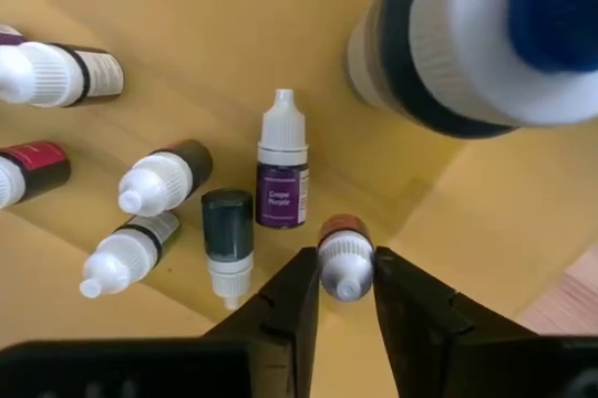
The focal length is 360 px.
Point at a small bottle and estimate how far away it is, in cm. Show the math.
Position in the image: (165, 177)
Edge pixels: (148, 155), (180, 203)
Size in pixels = √((180 - 148)² + (203 - 155)²) = 58 px
Actual size ≈ 1.8 cm
Depth = focal length × actual size / size in pixels = 360 × 1.8 / 58 = 11.2 cm
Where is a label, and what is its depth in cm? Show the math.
Position in the image: (282, 181)
Edge pixels: (281, 227), (283, 167)
Size in pixels = √((283 - 281)² + (227 - 167)²) = 60 px
Actual size ≈ 2.1 cm
Depth = focal length × actual size / size in pixels = 360 × 2.1 / 60 = 12.6 cm
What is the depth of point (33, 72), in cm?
9.3
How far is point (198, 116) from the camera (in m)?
0.134
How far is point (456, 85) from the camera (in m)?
0.047
